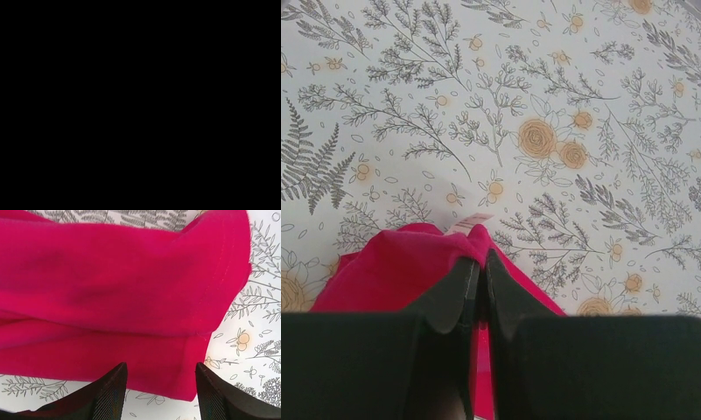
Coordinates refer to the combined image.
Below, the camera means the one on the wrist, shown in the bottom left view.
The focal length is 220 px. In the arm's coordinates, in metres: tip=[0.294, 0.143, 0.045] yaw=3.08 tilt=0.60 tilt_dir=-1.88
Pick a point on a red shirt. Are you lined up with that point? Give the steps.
Red shirt: pixel (113, 303)
Spot straight below the gripper: (156, 356)
Gap right in the image ≈ -0.029 m
Gap up in the image ≈ 0.043 m
Image right, in the arm's axes = (cos(yaw), sin(yaw)) = (cos(3.08), sin(3.08)) = (-0.998, 0.062)
Image up, in the arm's axes = (-sin(yaw), cos(yaw)) = (-0.062, -0.998)
Move = gap right * image right + gap up * image up = -0.029 * (-0.998, 0.062) + 0.043 * (-0.062, -0.998) = (0.026, -0.045) m
Goal = tip + move = (0.294, 0.143) + (0.026, -0.045) = (0.320, 0.098) m
Distance to move = sqrt(0.026^2 + (-0.045)^2) = 0.052 m
Lined up (within 0.02 m)? 0.052 >= 0.02, so no
